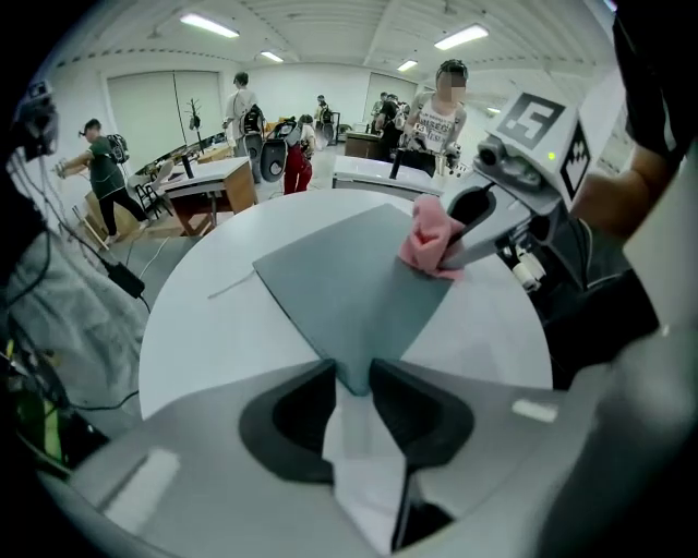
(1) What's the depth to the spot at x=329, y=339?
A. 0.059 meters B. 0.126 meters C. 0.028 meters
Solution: B
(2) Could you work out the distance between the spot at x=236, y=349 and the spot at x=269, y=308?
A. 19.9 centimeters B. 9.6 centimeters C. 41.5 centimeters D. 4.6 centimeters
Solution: D
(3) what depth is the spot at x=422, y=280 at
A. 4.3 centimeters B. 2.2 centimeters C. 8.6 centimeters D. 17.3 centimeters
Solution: D
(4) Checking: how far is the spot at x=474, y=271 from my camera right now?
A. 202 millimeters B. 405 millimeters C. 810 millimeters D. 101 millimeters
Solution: A
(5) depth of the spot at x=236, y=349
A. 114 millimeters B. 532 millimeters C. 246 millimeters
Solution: A
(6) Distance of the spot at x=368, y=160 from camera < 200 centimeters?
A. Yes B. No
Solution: A
